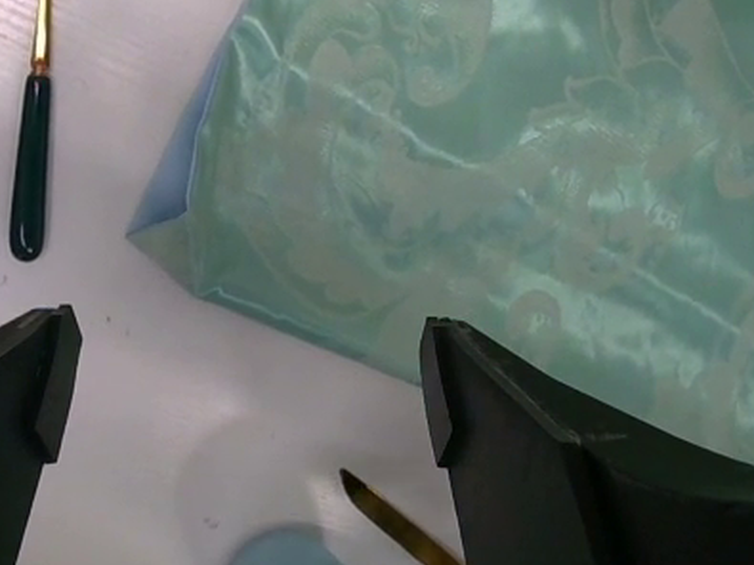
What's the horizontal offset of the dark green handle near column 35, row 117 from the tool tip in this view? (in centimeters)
9.9 cm left
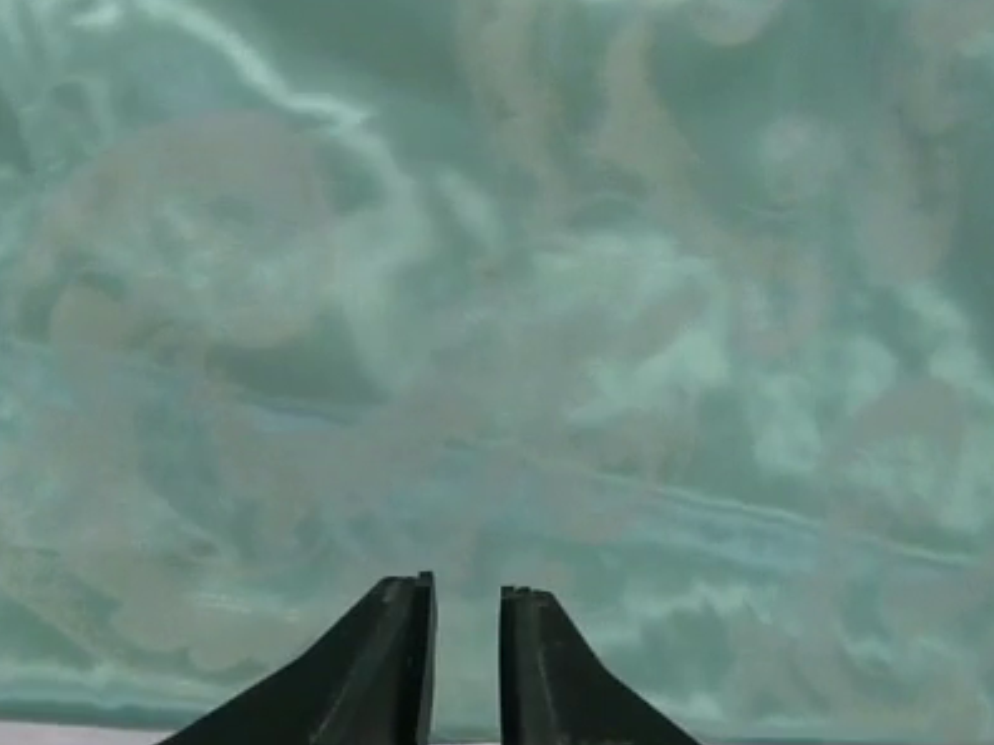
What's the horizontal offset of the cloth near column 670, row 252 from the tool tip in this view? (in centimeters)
7.1 cm right
